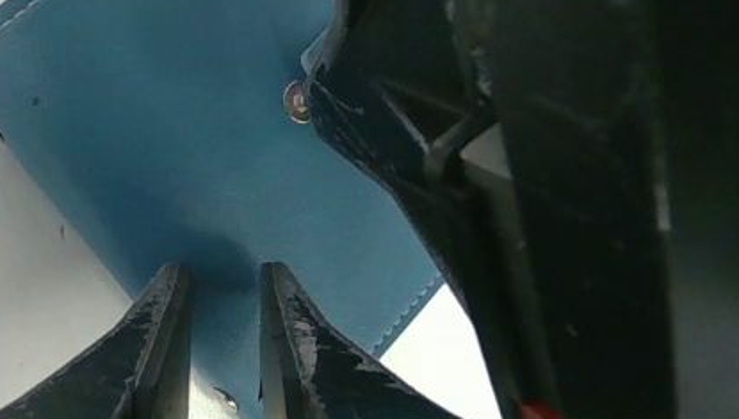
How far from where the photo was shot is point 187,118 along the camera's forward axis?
14.7 centimetres

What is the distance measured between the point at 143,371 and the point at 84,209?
6.0 centimetres

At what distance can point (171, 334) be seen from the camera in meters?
0.107

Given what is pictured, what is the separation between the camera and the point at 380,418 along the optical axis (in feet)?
0.254

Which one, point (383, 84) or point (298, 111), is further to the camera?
point (298, 111)

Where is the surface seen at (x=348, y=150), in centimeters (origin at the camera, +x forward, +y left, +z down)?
(14.4, 0.4, -1.1)

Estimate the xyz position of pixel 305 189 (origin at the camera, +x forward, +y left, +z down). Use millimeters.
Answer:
(161, 14, -4)

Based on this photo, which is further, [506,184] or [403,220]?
[403,220]

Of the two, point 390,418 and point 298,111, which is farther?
point 298,111

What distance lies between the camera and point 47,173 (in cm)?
13.4

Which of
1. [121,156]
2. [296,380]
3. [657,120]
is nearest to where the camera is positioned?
[657,120]

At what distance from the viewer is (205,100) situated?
0.148 metres

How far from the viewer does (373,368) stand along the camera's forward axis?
0.309 feet

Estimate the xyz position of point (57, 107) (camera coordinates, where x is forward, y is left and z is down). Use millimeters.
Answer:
(133, 57, -19)

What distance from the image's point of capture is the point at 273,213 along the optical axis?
0.157m

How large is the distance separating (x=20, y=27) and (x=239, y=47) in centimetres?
4.3

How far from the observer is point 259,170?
0.508ft

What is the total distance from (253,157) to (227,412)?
0.056 metres

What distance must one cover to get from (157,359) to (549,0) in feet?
0.224

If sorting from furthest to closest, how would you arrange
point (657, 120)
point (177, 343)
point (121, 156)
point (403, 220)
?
point (403, 220)
point (121, 156)
point (177, 343)
point (657, 120)

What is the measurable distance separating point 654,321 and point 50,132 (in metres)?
0.113

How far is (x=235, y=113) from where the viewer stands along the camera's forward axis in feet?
0.498

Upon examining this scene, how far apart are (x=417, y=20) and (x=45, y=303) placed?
9.3 centimetres
